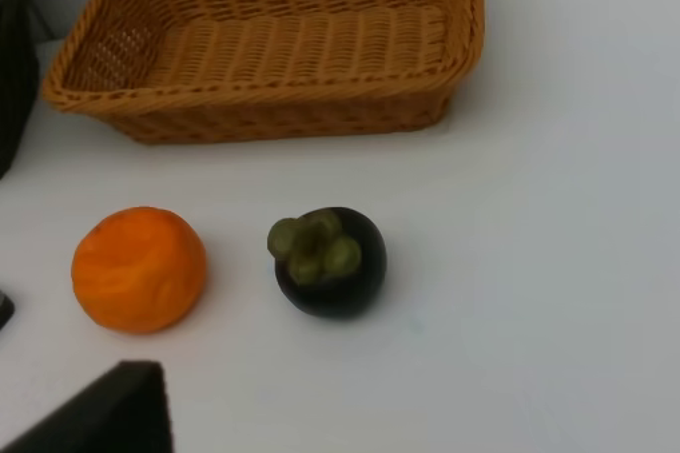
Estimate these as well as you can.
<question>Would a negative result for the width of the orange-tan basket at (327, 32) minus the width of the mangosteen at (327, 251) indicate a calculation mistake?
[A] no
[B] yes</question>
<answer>[B]</answer>
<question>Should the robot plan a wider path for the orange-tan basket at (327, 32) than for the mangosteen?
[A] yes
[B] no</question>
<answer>[A]</answer>
